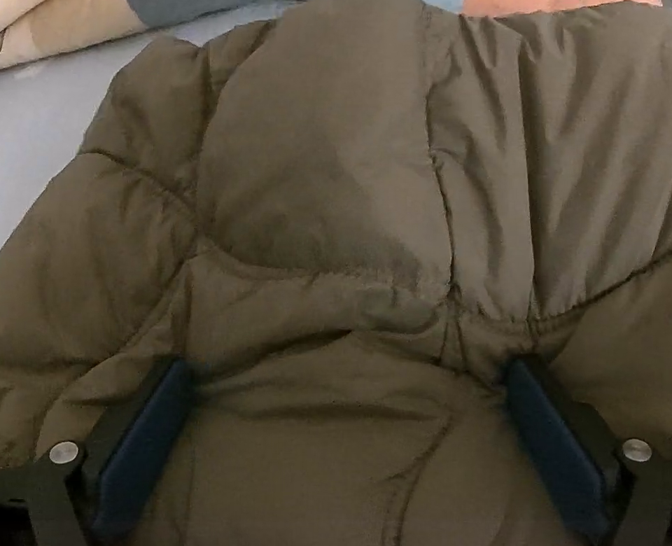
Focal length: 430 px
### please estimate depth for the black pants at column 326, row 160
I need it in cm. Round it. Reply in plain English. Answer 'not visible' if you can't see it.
not visible

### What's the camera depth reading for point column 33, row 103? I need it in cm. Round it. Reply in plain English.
Looks like 27 cm.

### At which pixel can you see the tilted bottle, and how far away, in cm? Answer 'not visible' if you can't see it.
not visible

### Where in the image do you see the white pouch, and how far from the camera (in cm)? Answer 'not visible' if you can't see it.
not visible

